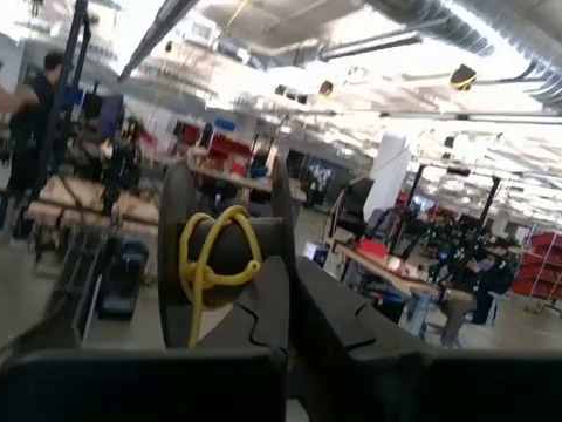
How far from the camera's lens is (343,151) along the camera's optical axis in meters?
5.585

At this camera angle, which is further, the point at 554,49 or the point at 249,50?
the point at 249,50

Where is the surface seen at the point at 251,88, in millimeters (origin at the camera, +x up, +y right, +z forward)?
(1814, -453, 5545)

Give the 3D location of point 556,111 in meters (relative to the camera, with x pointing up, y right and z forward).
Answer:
(0.997, 2.765, 3.988)

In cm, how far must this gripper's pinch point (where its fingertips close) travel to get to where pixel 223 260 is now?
2.2

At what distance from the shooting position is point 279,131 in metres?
5.670

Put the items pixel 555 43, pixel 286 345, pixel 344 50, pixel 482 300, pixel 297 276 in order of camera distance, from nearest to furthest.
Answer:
pixel 286 345 < pixel 297 276 < pixel 555 43 < pixel 482 300 < pixel 344 50

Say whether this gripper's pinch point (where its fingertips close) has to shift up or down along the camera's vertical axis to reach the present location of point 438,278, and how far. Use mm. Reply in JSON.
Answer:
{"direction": "down", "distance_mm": 607}

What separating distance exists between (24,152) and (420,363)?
288.4 cm

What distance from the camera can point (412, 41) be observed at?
387.2cm

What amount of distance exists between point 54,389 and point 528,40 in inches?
159.29

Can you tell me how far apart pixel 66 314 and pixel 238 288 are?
39.5 cm

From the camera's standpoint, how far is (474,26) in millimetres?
3117

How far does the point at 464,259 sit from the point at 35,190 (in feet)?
12.026

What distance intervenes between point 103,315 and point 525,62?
13.231 ft

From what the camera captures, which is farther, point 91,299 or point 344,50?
point 344,50

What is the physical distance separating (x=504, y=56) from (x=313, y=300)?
4091 millimetres

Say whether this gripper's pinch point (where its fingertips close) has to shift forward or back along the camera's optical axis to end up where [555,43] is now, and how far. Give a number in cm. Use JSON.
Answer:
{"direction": "forward", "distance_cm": 322.2}

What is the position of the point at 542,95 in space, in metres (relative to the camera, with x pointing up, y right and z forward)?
(1.113, 2.511, 3.805)

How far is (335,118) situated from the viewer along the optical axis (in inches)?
219.38

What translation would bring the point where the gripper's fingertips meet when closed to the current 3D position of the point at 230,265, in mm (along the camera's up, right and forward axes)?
(1, -18, 8)

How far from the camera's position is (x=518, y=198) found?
5.108 meters

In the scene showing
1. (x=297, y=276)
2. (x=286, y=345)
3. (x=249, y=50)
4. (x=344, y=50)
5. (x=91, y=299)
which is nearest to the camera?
(x=286, y=345)

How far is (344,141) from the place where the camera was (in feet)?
18.361

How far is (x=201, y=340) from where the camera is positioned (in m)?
0.060

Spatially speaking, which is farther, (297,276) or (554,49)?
(554,49)

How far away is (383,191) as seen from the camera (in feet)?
15.040
